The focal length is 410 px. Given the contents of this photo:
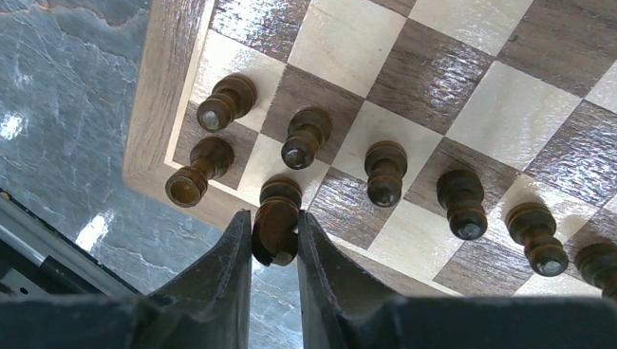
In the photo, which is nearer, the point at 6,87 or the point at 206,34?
the point at 206,34

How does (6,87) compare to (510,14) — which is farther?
(6,87)

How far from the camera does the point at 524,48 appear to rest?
130mm

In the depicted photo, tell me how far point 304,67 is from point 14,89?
15.9cm

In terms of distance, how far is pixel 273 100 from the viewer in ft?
0.496

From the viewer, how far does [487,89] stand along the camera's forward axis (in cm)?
13.7

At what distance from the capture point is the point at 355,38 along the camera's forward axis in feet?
0.447

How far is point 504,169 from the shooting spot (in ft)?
0.489

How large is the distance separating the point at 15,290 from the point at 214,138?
20.8cm

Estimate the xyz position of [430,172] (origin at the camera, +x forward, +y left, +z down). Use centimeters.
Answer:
(15.5, -4.5, -0.1)

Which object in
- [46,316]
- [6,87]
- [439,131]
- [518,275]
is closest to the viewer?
[46,316]

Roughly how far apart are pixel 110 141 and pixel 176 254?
7.4cm

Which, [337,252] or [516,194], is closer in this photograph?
[337,252]

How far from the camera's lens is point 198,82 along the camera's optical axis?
153mm

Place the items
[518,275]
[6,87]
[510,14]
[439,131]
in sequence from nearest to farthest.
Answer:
[510,14], [439,131], [518,275], [6,87]

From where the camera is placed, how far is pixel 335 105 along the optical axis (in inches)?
5.84

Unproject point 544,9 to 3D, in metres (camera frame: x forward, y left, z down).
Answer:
(0.124, -0.069, -0.049)

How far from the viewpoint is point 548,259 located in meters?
0.133

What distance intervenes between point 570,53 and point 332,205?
0.310 feet

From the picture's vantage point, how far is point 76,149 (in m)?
0.209

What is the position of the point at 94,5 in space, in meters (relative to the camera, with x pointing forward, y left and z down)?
(0.171, 0.094, -0.074)

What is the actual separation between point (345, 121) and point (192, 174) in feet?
0.192

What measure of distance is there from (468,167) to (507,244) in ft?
0.124
